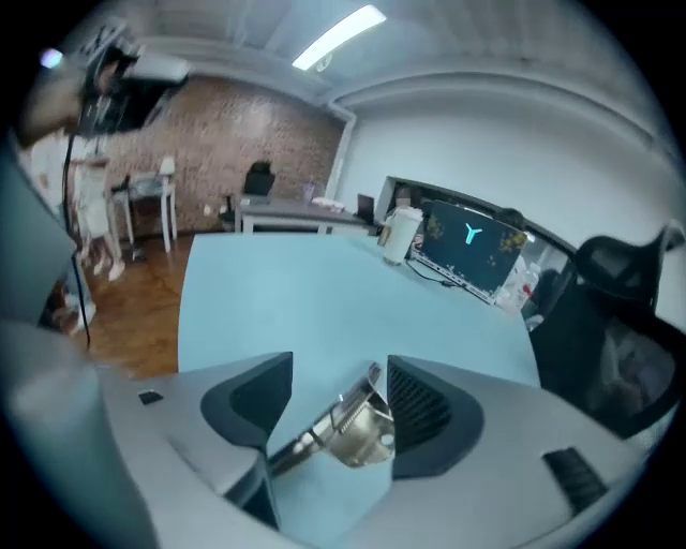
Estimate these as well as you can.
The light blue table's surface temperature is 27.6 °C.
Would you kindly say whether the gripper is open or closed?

It is open.

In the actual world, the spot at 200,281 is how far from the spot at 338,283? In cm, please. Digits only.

26.5

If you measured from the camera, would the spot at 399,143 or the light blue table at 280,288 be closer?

light blue table at 280,288

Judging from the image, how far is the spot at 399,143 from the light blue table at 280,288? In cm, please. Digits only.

251.6

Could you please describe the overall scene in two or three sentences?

This is a wide, fisheye view of an indoor workspace with a light blue table, a brick wall and a wooden floor. A shiny metal object lies on the table between the gripper's jaws, with a white cup and a laptop further back. There is a dark chair on the right, and other desks and people can be seen in the background on the left.

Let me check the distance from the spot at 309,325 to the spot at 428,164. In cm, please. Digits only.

227.0

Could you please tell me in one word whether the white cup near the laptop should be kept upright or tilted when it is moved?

Upright

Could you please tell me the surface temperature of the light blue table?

The surface temperature of the light blue table is 27.6 °C.

